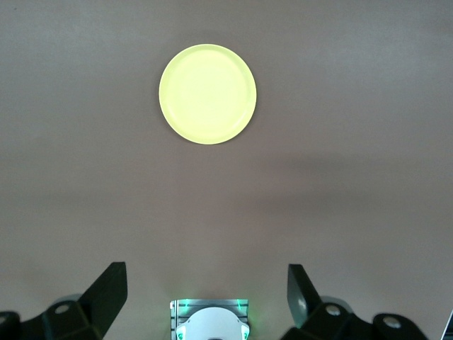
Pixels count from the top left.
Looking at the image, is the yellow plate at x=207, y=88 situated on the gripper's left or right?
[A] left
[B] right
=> A
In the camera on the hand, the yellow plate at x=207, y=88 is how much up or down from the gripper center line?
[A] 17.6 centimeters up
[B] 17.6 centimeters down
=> A
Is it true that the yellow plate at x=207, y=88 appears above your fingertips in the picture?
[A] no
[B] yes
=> B
